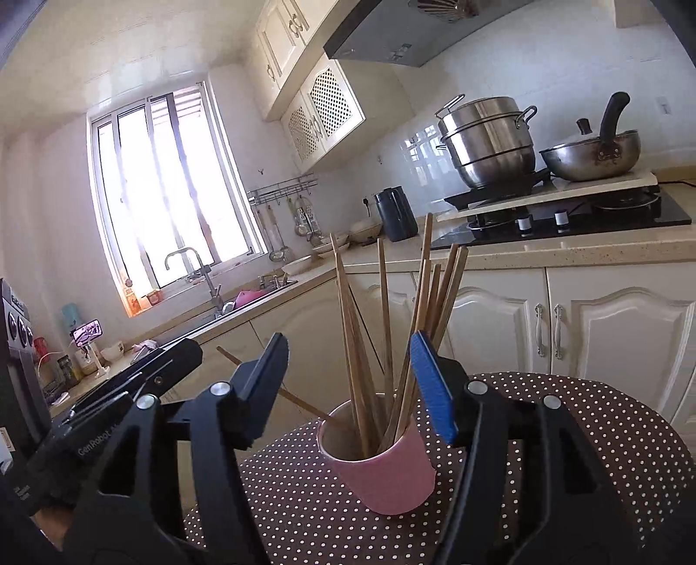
- For the log: distance between the surface at 221,96 and the surface at 326,288 (millimeters)? Leave out the unit.
= 1488
- In this picture, how far from the camera is the surface at 221,96 (millimeters)? Leave out the unit.
= 1381
- Range to the surface at 331,56 (millimeters)? Leave out the unit.
= 724
